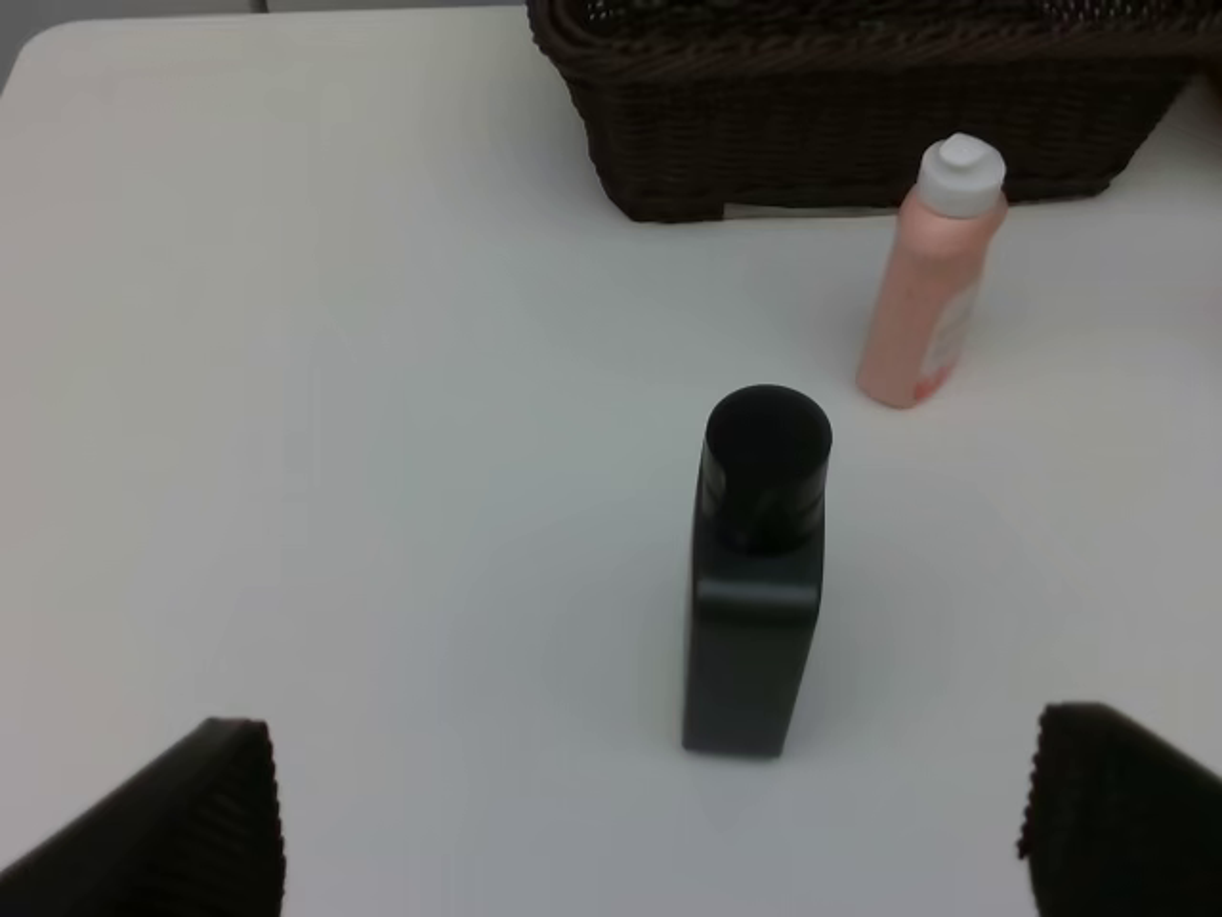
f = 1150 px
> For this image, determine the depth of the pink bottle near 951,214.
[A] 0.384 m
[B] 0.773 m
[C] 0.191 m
[A] 0.384 m
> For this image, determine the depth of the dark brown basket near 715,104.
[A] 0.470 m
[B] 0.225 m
[A] 0.470 m
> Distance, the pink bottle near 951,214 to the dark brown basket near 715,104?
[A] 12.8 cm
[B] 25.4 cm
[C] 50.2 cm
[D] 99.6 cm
[A] 12.8 cm
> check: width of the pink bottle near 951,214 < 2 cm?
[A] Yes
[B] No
[B] No
